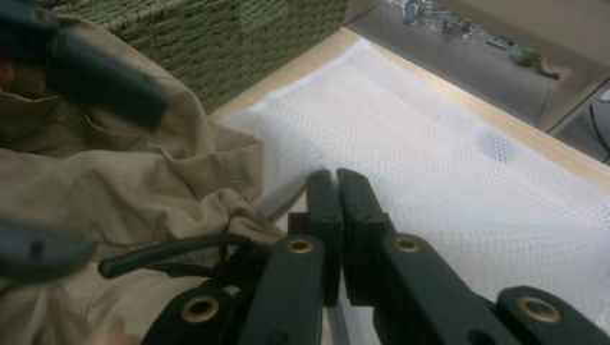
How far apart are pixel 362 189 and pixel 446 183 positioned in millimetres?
276

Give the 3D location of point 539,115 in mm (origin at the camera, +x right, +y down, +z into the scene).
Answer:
(1255, -302, 1650)

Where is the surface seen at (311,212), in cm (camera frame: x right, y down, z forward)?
(0.2, 1.0, 8.0)

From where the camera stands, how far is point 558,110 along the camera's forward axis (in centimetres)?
144.7

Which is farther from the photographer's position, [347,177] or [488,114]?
[488,114]

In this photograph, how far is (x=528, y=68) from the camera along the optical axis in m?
1.918

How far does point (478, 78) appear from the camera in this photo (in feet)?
5.721

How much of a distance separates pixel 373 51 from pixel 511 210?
28.2 cm

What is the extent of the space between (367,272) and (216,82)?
283mm

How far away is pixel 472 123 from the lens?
399mm

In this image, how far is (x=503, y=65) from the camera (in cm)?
187.6

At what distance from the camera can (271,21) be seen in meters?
0.334

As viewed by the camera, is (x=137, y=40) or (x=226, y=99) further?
(x=226, y=99)

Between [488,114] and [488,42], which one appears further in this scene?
[488,42]

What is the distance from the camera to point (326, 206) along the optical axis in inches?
3.28

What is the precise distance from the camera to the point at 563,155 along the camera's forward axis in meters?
0.393

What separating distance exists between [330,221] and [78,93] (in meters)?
0.107

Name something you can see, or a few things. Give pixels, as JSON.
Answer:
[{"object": "garment", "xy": [108, 187]}]
